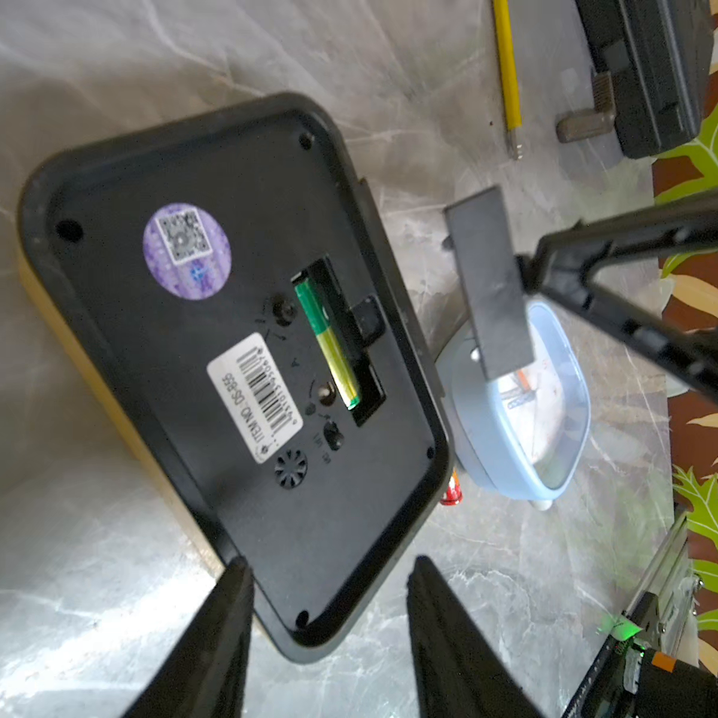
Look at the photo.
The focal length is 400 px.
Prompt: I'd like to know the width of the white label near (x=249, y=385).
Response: 1.8 centimetres

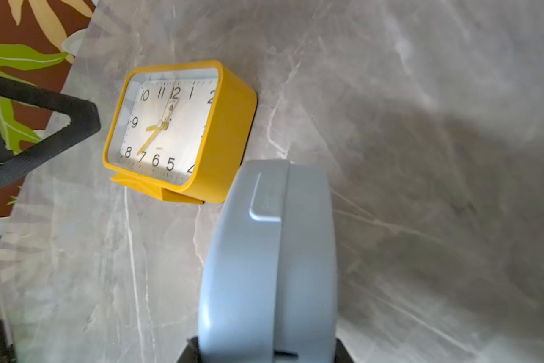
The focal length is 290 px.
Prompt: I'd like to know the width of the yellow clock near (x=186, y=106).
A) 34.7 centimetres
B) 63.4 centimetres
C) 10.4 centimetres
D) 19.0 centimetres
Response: C

